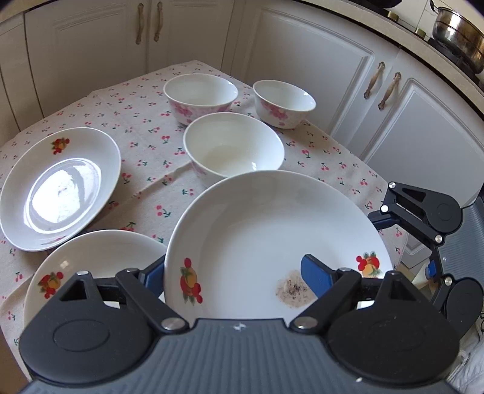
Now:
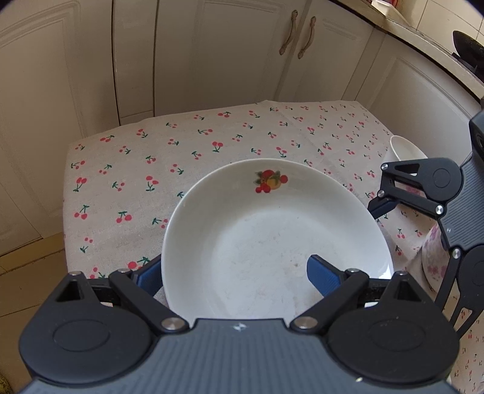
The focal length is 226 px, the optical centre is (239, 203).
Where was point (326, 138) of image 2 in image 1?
[131, 101]
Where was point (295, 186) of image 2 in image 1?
[72, 143]
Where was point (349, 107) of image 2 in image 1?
[178, 68]
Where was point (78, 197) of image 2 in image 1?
out of view
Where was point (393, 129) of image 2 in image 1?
[272, 75]
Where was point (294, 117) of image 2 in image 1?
[110, 98]
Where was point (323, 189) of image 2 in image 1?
[87, 138]
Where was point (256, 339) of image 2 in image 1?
on the gripper
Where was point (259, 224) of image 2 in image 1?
[53, 171]
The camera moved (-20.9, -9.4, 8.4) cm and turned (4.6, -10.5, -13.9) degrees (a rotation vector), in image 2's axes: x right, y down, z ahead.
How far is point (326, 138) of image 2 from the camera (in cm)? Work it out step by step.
In image 1: (131, 101)
Lens distortion: too large to triangulate
Estimated depth ≈ 30.2 cm
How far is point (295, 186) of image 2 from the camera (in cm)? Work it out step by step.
In image 1: (72, 143)
Lens distortion: too large to triangulate
Estimated depth ≈ 20.0 cm
